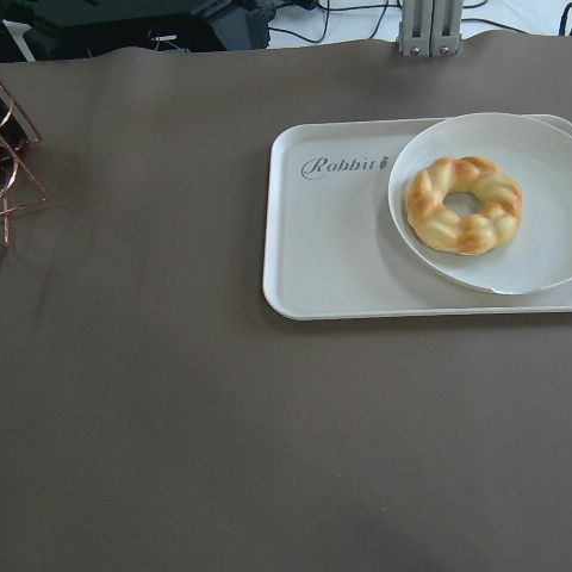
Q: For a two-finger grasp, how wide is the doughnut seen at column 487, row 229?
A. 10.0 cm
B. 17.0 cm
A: A
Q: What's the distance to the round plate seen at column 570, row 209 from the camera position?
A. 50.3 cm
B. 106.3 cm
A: A
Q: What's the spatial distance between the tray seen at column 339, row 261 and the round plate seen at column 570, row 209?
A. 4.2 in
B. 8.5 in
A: B
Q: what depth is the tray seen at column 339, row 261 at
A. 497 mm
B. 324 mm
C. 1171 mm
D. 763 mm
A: A
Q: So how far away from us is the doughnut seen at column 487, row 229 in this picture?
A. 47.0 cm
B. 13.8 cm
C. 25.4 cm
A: A
